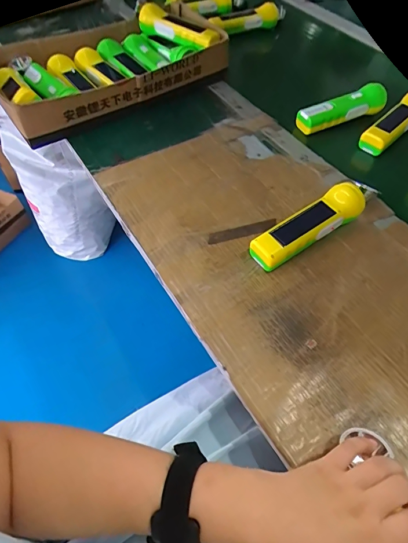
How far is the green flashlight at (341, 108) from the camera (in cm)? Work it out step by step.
Edges: (296, 127), (387, 92)
Real size ≈ 17.3 cm
Size in pixels = √((387 - 296)² + (127 - 92)²) = 97 px
Focal length ≈ 360 px
Depth = focal length × real size / size in pixels = 360 × 17.3 / 97 = 64.2 cm
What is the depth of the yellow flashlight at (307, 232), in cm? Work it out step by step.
Edges: (255, 261), (361, 191)
Real size ≈ 16.7 cm
Size in pixels = √((361 - 255)² + (261 - 191)²) = 127 px
Depth = focal length × real size / size in pixels = 360 × 16.7 / 127 = 47.3 cm
